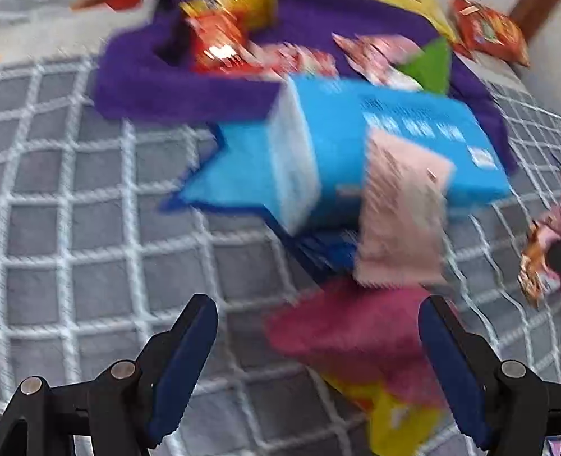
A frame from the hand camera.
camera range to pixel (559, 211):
155 mm.
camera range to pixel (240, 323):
176 mm.
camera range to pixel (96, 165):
196 mm.
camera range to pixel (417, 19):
365 mm.
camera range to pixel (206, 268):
186 mm.
